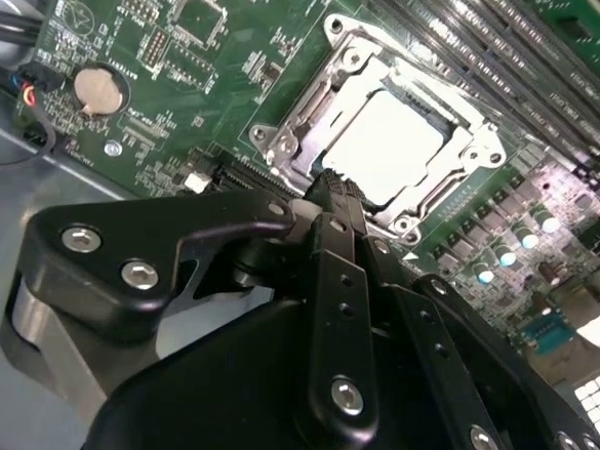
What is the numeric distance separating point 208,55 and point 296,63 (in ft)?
0.120

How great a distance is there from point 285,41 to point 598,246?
0.591 ft

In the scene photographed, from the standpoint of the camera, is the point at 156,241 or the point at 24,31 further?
the point at 24,31

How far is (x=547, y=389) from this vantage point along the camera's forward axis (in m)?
0.090

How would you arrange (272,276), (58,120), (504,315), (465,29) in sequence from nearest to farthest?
(272,276) < (465,29) < (58,120) < (504,315)

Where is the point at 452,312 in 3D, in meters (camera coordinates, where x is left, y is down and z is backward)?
(-0.040, 0.023, -0.107)

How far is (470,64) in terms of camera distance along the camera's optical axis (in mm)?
163

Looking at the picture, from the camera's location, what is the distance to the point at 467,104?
172 millimetres

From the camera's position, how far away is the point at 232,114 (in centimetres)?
18.0

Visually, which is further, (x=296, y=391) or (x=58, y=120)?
(x=58, y=120)

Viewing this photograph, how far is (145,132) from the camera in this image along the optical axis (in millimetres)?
186

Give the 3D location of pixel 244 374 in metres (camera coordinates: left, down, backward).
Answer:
(0.009, 0.024, -0.067)

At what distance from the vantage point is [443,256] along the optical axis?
0.209m

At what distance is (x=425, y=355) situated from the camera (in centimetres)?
7.9

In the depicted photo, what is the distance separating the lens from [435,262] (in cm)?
21.9

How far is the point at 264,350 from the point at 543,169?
0.570 feet

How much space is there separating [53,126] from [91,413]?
0.538 feet

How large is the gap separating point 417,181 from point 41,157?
172 mm

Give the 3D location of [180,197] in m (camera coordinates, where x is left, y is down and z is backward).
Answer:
(0.028, -0.006, -0.094)

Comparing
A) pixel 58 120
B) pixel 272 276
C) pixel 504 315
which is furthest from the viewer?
pixel 504 315

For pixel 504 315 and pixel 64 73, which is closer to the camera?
pixel 64 73

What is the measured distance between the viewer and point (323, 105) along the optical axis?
0.170m

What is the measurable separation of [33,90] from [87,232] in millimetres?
122
